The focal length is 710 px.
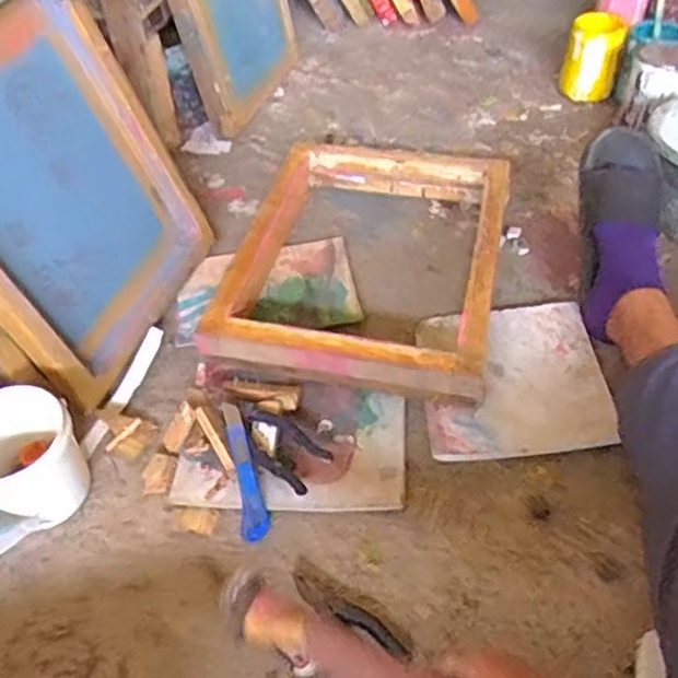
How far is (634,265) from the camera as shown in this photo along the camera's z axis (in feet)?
3.107

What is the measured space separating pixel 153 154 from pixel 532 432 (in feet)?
2.021

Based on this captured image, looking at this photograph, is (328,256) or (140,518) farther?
(328,256)

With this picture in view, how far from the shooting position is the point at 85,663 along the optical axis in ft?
2.309

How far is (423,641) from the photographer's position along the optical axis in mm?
708

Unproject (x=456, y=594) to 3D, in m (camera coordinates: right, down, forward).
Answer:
(0.123, 0.266, 0.736)

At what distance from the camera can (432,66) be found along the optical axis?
1403 millimetres

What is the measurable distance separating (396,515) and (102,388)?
400 millimetres

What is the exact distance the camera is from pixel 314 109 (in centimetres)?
128.6

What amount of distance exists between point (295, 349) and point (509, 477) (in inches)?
11.61

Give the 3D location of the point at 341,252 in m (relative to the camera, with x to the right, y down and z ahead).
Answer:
(0.004, -0.132, 1.068)

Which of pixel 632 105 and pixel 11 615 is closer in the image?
pixel 11 615

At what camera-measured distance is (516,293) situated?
1025 millimetres

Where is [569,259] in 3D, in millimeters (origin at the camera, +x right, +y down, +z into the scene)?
(342, -118, 1049)

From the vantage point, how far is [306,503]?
802 mm

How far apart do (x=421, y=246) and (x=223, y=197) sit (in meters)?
0.340

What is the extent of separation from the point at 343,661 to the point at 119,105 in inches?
28.34

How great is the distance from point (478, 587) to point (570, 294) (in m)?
0.466

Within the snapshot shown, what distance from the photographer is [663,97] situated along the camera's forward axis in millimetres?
1152

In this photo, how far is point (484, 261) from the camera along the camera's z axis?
36.19 inches

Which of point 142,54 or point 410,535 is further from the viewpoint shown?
point 142,54

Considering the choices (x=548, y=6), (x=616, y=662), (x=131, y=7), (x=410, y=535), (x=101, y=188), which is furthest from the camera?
(x=548, y=6)

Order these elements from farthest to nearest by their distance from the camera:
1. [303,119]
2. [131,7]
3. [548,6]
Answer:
[548,6] > [303,119] > [131,7]
